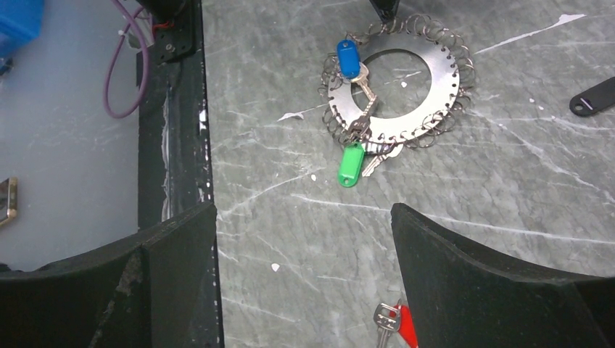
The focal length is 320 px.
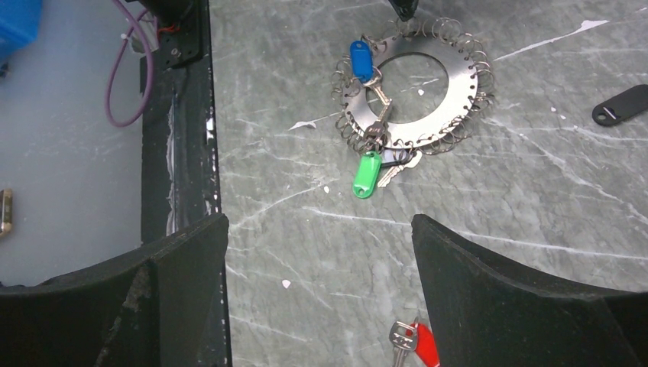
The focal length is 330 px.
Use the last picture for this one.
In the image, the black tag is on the right.
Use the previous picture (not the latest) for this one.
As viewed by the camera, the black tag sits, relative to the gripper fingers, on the right.
